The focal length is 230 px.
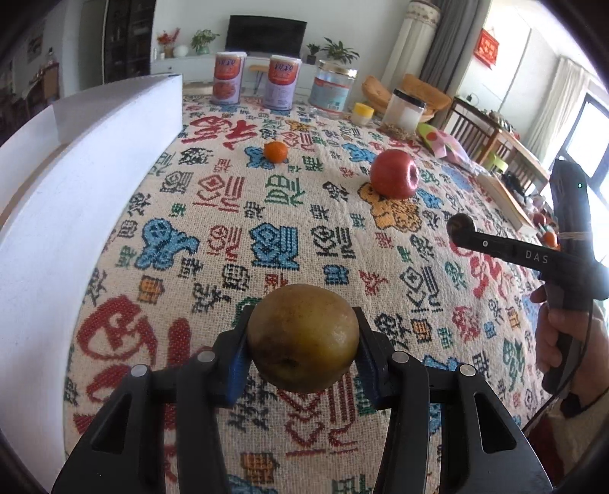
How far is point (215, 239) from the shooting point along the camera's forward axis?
195 millimetres

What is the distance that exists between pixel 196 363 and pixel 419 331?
0.593 feet

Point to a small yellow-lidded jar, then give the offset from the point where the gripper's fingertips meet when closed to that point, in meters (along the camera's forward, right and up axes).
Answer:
(362, 113), offset (0.317, 0.136, 0.343)

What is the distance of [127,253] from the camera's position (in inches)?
6.45

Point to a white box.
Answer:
[76, 182]

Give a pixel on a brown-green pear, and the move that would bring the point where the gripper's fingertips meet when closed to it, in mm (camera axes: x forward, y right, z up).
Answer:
(303, 338), offset (-52, 1, 4)

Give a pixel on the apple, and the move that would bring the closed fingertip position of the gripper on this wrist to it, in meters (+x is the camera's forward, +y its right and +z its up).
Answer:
(395,174), offset (0.125, 0.113, 0.127)

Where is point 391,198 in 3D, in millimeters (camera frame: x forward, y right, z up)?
(279, 115, 68)

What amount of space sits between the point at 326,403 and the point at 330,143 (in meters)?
0.366

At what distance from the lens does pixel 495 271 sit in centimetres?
26.0

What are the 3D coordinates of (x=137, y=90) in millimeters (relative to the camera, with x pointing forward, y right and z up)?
(176, -193, 190)

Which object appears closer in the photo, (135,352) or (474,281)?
(135,352)

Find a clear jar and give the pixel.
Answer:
[333, 89]

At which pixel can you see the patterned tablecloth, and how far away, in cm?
(267, 213), 22.7 cm

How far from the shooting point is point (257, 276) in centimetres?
18.2

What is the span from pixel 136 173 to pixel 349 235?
9.53 inches

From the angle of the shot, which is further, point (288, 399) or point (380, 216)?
point (380, 216)

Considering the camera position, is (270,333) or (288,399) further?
(288,399)

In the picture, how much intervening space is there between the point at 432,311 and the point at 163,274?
0.240 meters

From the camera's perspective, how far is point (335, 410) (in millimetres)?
129

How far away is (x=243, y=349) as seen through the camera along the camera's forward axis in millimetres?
84

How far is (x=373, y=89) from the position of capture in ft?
5.302

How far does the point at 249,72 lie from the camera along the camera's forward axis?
1982 mm
